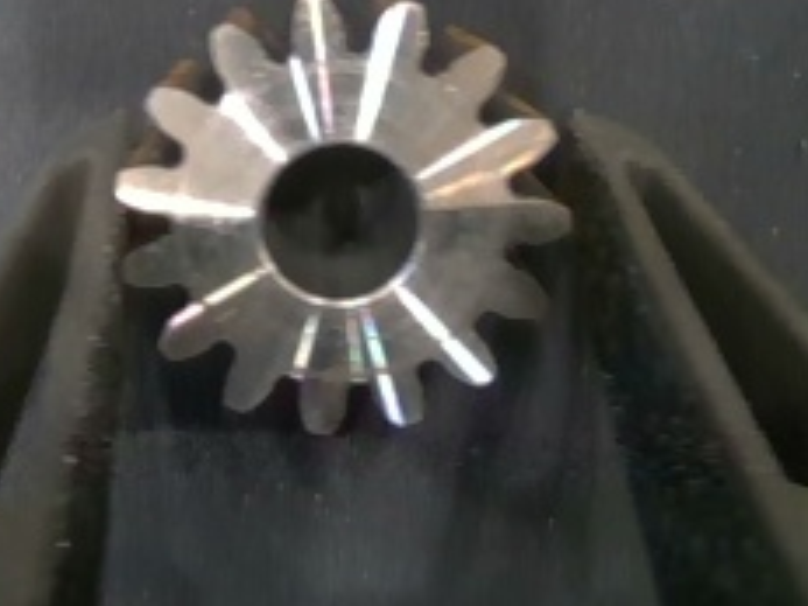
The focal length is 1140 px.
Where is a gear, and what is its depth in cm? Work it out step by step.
Position in the image: (341, 201)
Opposite edges: (290, 377), (404, 1)
Size in the image = √((404 - 290)² + (377 - 1)²) = 393 px
Real size ≈ 3.8 cm
Distance = focal length × real size / size in the image = 1140 × 3.8 / 393 = 11.0 cm
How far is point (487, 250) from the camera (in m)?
0.11
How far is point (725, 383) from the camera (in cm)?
8.5
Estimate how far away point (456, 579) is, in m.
0.14
